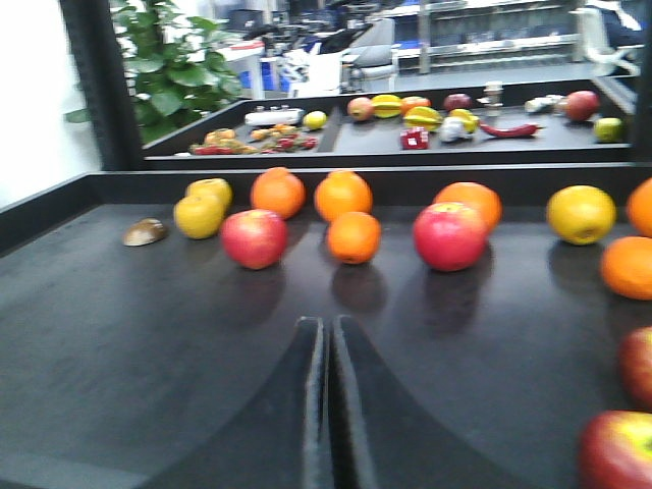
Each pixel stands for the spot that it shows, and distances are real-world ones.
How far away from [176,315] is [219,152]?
814mm

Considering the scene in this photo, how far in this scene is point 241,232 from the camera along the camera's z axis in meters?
0.722

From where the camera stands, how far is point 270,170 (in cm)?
92.3

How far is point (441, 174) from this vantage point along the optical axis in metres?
0.901

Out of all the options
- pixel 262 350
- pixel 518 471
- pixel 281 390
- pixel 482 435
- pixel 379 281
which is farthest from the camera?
pixel 379 281

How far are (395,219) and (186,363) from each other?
45.6 centimetres

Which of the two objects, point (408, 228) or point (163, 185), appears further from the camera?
point (163, 185)

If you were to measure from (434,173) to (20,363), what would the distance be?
0.682 meters

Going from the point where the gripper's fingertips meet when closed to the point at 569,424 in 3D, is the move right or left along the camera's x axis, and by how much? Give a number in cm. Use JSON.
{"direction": "right", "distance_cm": 20.9}

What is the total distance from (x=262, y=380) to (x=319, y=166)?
615mm

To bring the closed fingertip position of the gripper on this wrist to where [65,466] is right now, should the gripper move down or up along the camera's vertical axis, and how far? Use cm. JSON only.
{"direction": "down", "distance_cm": 15.5}

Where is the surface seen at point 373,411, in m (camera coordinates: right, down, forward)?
(0.007, 0.028, 0.078)

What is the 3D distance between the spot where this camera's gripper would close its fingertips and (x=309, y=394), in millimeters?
38

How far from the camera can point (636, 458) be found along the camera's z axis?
310 mm

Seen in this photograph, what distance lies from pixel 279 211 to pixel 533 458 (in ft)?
1.966

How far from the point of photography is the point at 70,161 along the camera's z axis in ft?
8.697

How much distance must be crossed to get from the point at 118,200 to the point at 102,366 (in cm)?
61.3

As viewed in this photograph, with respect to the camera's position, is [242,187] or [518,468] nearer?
[518,468]

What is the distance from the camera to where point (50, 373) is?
570 millimetres

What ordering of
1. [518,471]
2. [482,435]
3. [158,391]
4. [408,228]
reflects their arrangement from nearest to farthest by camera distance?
[518,471]
[482,435]
[158,391]
[408,228]

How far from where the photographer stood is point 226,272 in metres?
0.760

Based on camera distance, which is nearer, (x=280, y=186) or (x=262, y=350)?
(x=262, y=350)

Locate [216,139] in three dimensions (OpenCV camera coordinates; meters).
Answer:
(-0.321, -0.268, 1.498)

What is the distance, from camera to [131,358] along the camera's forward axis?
0.584m

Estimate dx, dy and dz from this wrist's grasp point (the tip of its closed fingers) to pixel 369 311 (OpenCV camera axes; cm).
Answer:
(5.5, 7.1, 50.3)

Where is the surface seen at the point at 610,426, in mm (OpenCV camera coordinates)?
(188, 130, 334)

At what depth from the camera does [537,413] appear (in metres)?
0.447
